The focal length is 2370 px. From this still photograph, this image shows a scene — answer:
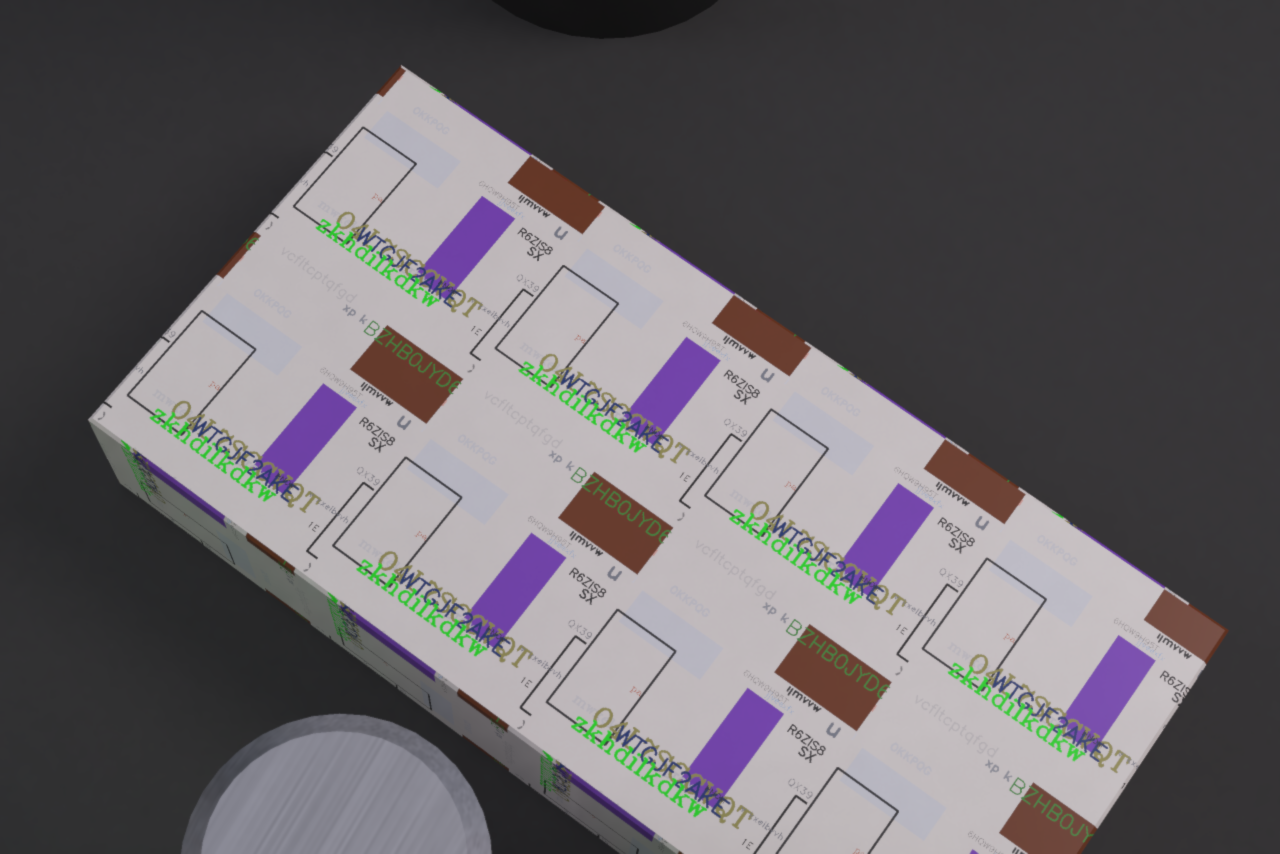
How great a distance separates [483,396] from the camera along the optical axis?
20.72 inches

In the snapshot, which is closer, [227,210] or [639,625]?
[639,625]

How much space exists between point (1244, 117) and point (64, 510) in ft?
1.02

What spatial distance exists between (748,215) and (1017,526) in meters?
0.12

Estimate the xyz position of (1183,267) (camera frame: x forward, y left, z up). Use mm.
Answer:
(594, -136, 40)

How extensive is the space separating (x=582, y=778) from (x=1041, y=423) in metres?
0.15

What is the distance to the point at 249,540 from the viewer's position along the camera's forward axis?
515mm

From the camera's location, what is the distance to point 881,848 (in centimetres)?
49.5

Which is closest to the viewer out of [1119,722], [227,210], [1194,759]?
[1119,722]

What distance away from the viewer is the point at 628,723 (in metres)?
0.50

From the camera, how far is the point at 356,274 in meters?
0.54

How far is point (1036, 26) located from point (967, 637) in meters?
0.18

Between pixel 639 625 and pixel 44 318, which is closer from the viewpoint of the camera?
pixel 639 625

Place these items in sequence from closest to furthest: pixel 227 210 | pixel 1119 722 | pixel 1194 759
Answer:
pixel 1119 722
pixel 1194 759
pixel 227 210

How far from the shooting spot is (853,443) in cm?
52.6

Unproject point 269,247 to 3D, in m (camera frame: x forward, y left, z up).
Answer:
(0.537, 0.084, 0.041)

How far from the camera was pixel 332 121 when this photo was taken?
598mm

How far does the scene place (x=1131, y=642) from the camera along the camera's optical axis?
513 mm

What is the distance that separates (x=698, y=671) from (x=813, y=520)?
0.04 metres

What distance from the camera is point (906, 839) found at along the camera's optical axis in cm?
49.6

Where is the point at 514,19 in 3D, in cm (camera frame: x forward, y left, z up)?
(61.0, 3.2, 10.5)

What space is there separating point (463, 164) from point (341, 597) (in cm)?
10.6
